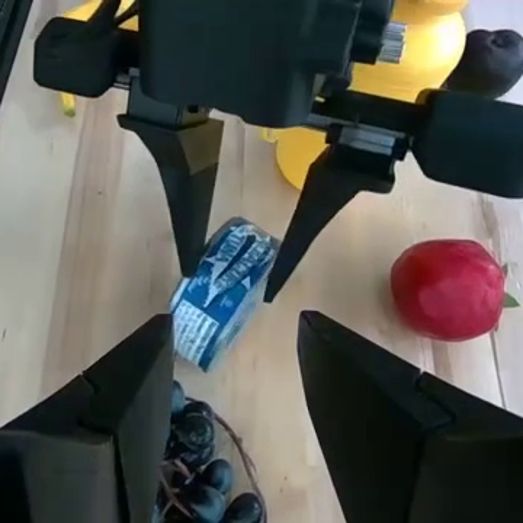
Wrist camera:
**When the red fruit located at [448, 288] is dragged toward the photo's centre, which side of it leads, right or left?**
Left.

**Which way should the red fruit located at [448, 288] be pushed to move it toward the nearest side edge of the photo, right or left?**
Right.

